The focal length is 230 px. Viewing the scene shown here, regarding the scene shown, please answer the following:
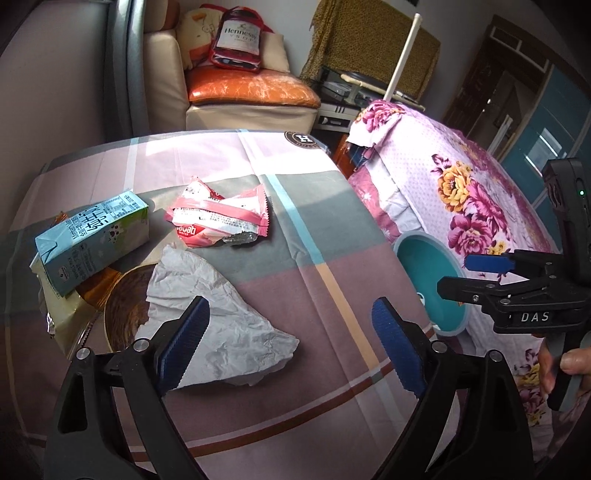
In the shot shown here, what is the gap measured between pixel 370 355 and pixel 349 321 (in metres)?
0.045

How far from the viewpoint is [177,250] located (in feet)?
0.582

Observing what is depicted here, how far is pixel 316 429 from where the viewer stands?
14.9 centimetres

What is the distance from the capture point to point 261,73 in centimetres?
95.6

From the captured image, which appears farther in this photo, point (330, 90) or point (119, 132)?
point (330, 90)

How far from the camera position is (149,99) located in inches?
24.99

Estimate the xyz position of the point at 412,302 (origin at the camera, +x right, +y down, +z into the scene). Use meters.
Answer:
(0.161, 0.082, 0.258)

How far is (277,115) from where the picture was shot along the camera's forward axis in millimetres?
954

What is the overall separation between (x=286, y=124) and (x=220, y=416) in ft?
3.726

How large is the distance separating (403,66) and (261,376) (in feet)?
3.505

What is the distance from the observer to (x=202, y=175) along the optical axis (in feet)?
0.975

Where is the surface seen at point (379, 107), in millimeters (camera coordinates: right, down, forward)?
(313, -459, 641)

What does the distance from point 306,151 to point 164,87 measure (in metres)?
0.696

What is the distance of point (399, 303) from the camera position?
25.2 cm

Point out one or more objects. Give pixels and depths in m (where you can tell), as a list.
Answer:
- crumpled paper (217,325): 0.153 m
- sofa (228,99): 0.793 m
- pink snack wrapper (217,218): 0.233 m
- brown bowl (122,314): 0.148 m
- checked tablecloth (332,295): 0.237 m
- blue milk carton (92,243)

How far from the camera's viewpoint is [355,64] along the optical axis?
1.272 meters

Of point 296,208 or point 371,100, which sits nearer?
point 296,208

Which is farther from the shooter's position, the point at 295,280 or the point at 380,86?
the point at 380,86
